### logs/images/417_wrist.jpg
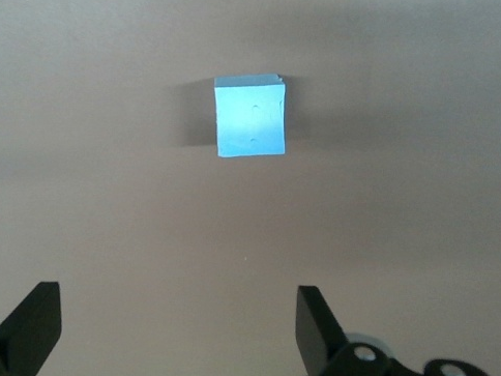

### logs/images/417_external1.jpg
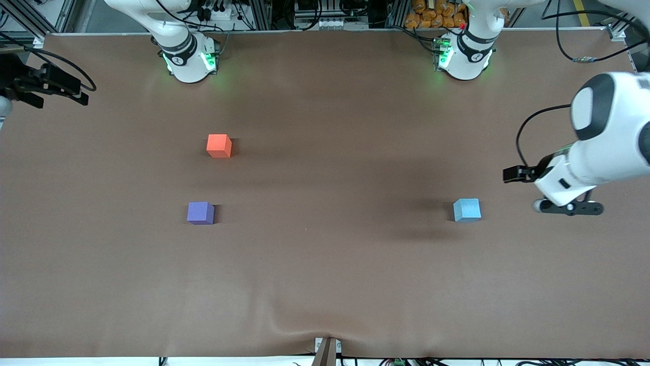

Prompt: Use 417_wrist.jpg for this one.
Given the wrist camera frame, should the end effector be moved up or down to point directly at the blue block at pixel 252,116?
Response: Up.

